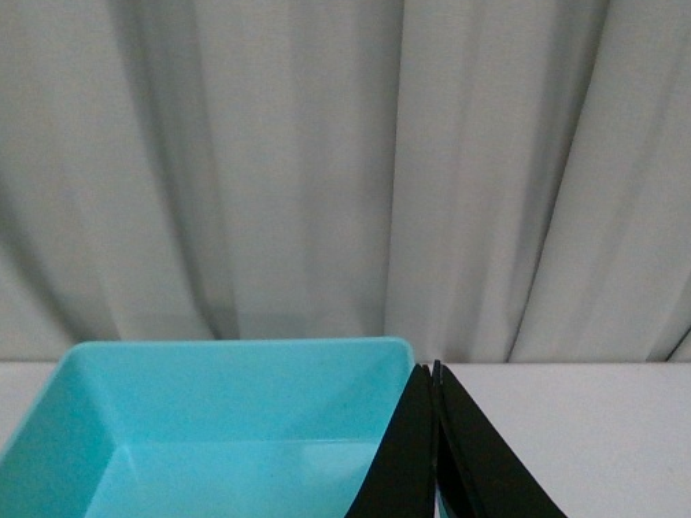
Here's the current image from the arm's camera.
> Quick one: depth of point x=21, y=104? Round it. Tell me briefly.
The camera sees point x=21, y=104 at a depth of 15 inches.
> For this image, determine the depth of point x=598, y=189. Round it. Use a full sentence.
From the viewpoint of this photo, point x=598, y=189 is 15 inches away.
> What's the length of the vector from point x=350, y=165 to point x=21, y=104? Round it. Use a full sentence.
Point x=21, y=104 lies at a distance from point x=350, y=165 of about 9 inches.
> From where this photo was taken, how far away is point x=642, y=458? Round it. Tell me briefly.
The camera sees point x=642, y=458 at a depth of 17 inches.
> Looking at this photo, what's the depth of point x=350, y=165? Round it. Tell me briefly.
Point x=350, y=165 appears at a camera distance of 16 inches.
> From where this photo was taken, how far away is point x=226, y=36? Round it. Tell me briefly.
The image puts point x=226, y=36 at a depth of 13 inches.
